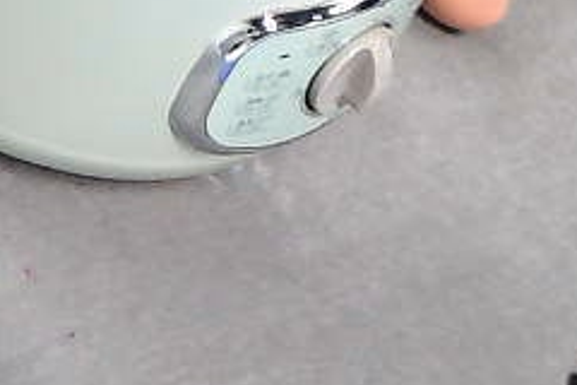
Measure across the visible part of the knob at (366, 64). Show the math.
Actual size: about 3.6 cm
Opposite edges: (320, 111), (393, 38)
Size in pixels = sqrt((393 - 320)^2 + (111 - 38)^2) = 103 px
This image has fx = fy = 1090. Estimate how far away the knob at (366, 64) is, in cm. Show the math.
Depth = focal length * actual size / size in pixels = 1090 * 3.6 / 103 = 38.1 cm
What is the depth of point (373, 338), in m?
0.434
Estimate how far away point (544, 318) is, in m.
0.469
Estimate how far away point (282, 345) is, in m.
0.417
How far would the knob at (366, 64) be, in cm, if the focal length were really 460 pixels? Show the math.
Depth = focal length * actual size / size in pixels = 460 * 3.6 / 103 = 16.1 cm
